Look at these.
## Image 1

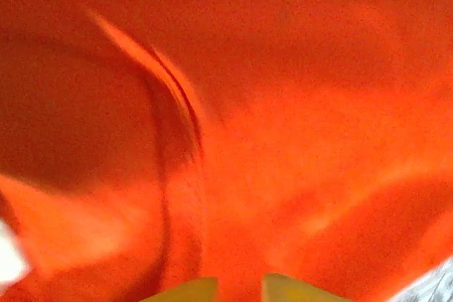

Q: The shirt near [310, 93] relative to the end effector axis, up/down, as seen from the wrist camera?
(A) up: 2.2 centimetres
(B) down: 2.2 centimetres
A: A
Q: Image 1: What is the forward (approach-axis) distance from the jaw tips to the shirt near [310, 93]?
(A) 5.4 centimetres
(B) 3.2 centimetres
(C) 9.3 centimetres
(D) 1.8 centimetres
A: C
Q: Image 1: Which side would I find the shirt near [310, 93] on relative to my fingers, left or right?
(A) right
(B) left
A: A
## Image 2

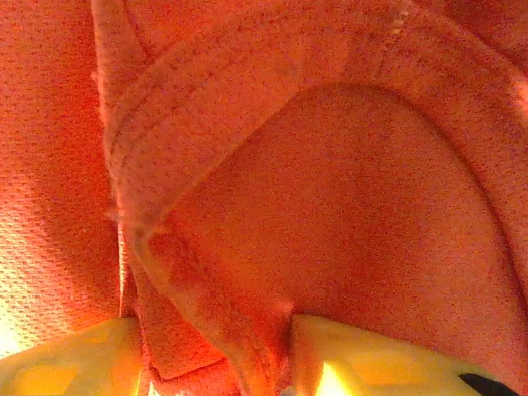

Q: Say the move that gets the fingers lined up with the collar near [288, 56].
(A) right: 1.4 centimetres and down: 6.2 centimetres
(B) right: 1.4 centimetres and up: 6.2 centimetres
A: B
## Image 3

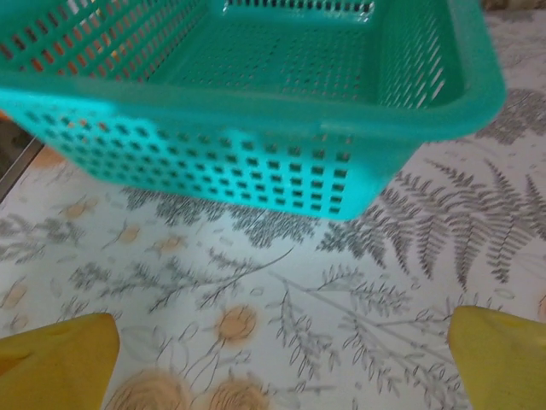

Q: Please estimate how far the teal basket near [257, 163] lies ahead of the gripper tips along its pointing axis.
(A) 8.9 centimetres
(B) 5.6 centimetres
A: A
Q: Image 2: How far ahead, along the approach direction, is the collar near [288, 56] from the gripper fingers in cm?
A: 1.1 centimetres.
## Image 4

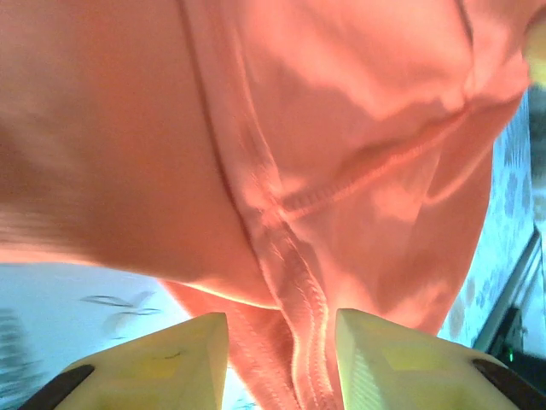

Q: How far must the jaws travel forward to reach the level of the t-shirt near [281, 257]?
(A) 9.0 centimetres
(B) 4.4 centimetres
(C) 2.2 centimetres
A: B
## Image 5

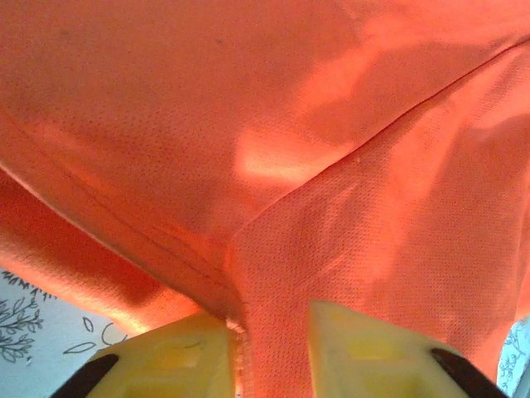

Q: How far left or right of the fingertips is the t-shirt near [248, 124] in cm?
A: Left: 0.9 centimetres.
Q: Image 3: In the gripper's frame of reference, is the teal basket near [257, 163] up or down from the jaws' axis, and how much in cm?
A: Up: 1.8 centimetres.
